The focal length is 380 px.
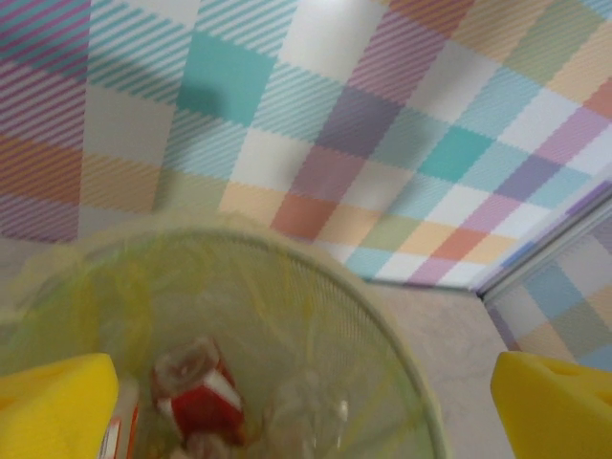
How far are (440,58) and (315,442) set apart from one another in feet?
1.372

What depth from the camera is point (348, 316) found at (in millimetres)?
302

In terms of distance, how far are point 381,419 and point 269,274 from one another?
139mm

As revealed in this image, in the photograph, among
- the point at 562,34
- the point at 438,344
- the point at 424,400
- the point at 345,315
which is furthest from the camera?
the point at 438,344

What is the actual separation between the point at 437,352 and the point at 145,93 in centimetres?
63.5

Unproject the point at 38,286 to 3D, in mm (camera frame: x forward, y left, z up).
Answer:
(197, 138, -29)

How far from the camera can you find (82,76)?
0.373 m

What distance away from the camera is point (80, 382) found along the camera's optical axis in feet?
0.261

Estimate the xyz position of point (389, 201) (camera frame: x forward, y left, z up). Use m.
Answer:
(0.603, -0.143, 0.047)

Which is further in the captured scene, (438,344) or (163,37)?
(438,344)

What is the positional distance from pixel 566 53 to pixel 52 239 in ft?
2.357

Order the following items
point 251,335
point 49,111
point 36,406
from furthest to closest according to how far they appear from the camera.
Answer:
point 49,111
point 251,335
point 36,406

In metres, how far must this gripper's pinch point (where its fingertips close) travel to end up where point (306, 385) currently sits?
0.191

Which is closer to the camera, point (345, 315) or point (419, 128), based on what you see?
point (345, 315)

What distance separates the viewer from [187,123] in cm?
43.4

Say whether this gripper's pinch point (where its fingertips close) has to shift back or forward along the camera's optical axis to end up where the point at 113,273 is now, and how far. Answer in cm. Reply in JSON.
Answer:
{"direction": "forward", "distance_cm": 14.9}

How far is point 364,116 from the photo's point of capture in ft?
1.553

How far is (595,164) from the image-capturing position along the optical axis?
2.100 feet

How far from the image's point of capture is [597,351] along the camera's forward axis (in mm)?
705

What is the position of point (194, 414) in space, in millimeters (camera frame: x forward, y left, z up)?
(324, 92, -160)

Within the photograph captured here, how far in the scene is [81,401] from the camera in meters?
0.080

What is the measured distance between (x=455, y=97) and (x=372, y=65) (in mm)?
130

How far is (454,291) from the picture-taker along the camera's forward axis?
853 mm

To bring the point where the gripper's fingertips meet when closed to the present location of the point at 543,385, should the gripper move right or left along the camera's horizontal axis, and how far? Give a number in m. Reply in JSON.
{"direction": "right", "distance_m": 0.048}

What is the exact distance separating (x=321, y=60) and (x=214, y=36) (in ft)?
0.379

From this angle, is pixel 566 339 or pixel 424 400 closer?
pixel 424 400

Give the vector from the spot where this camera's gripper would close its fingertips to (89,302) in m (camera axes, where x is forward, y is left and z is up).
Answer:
(0.147, 0.137, -0.011)
